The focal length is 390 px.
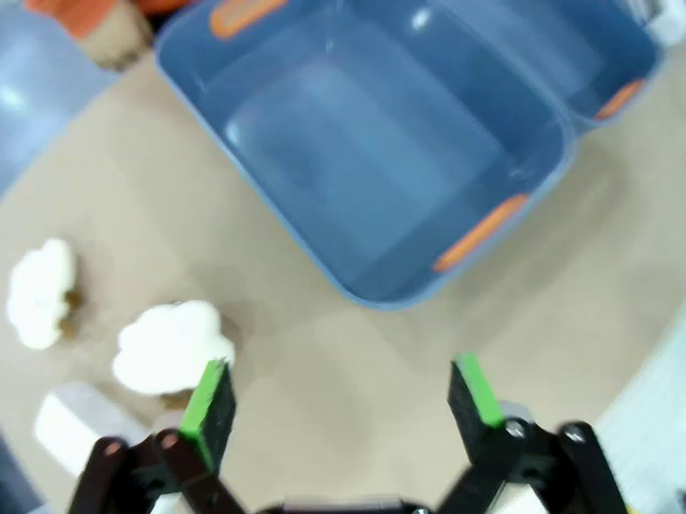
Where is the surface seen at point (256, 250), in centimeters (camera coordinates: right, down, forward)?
(-7.2, -1.1, 31.9)

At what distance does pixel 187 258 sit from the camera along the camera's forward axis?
0.319 metres

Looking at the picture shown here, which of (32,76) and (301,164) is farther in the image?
(32,76)

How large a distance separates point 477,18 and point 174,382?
450mm

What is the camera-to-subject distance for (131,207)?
1.068 ft

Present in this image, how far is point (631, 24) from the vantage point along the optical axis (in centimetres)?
26.4

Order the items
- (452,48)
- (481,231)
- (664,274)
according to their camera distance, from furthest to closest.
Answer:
(664,274)
(452,48)
(481,231)

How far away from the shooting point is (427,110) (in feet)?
1.070

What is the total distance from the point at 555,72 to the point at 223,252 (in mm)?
376

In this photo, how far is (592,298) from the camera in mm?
312

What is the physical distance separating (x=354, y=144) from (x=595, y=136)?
0.254m

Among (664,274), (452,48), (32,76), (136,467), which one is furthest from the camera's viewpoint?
(32,76)

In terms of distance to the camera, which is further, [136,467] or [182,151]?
[182,151]

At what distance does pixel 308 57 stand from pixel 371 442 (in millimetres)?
351

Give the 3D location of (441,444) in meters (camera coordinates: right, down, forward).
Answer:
(0.084, 0.155, 0.299)

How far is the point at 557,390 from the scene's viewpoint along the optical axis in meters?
0.303

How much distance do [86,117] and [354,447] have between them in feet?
1.407

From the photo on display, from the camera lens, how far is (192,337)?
0.880 ft

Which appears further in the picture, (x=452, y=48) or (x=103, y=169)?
(x=103, y=169)

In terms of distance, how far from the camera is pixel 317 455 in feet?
0.980

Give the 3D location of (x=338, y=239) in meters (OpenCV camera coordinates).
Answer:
(-0.004, -0.019, 0.313)

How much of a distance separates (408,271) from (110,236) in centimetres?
27.4

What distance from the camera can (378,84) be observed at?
33.0 centimetres
